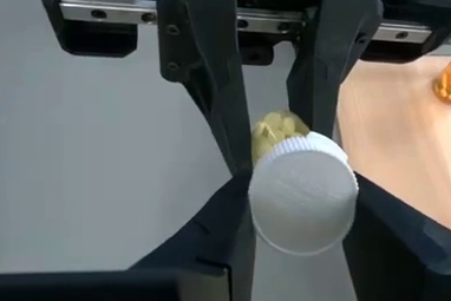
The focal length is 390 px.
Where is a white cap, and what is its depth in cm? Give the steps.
Position in the image: (304, 185)
Edges: (294, 254), (310, 141)
Apparent size = sqrt((310 - 294)^2 + (254 - 141)^2) = 114 px
True size ≈ 2.6 cm
Distance = focal length * true size / apparent size = 390 * 2.6 / 114 = 8.9 cm
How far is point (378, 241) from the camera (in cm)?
7.7
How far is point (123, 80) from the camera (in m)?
0.544
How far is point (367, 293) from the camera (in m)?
0.084
